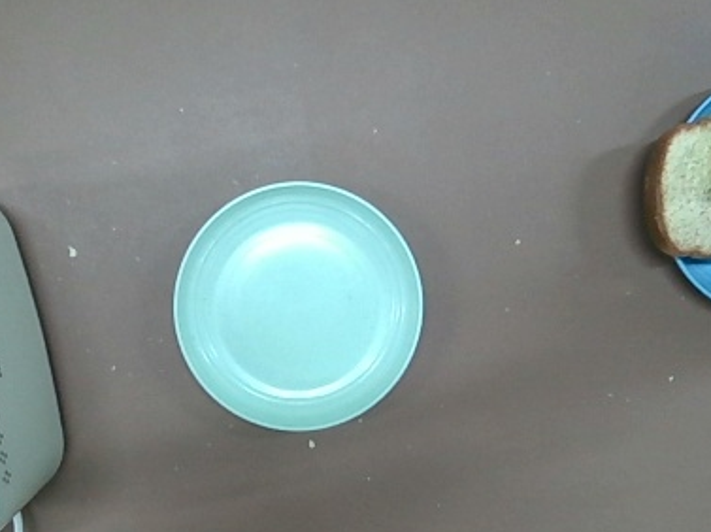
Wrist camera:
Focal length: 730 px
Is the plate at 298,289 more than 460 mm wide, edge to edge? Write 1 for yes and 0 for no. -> 0
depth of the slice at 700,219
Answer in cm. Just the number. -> 56.5
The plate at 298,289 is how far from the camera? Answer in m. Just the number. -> 0.598
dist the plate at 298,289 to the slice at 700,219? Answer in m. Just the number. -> 0.319
